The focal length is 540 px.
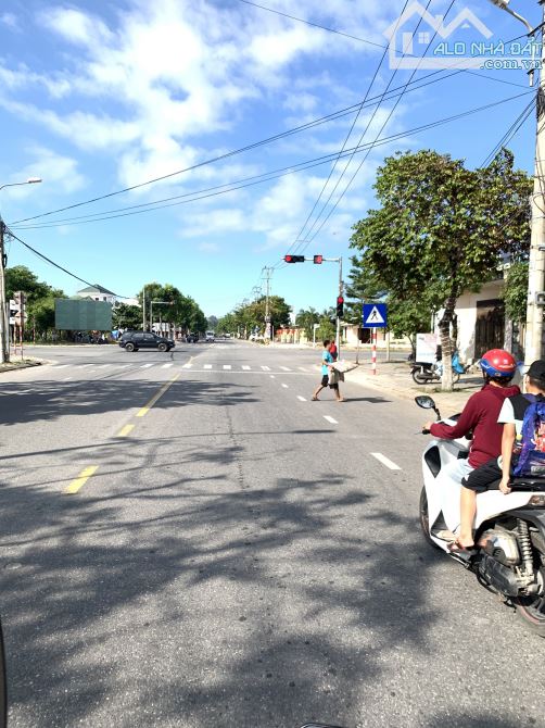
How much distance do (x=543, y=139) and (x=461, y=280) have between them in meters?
5.68

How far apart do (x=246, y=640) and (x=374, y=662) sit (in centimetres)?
66

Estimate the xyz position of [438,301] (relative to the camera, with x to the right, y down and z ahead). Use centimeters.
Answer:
(725, -273, 2364)

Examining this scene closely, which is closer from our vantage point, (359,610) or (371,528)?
(359,610)

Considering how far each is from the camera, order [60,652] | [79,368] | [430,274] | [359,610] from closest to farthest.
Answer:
[60,652]
[359,610]
[430,274]
[79,368]

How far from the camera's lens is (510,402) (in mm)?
3373

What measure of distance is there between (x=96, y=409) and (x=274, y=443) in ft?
17.2

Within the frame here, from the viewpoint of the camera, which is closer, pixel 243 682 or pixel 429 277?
pixel 243 682

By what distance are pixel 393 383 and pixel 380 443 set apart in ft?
40.3

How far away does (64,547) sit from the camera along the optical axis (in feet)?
13.3

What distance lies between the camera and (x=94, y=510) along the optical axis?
194 inches

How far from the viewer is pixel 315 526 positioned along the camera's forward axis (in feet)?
15.2

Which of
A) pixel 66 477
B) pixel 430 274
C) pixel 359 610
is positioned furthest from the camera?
pixel 430 274

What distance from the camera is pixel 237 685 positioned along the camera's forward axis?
2486mm

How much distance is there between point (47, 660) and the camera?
2.64 m

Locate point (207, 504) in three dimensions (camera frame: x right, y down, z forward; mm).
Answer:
(-615, 1338, 5137)

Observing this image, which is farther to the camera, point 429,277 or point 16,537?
point 429,277

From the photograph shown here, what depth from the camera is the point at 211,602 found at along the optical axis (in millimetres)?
3248

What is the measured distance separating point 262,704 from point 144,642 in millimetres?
764

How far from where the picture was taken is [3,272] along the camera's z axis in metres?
24.7

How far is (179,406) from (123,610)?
939 centimetres

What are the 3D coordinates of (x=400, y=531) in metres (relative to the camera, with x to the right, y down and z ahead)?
(1.08, 1.41, 4.55)

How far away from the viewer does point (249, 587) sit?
3463 millimetres
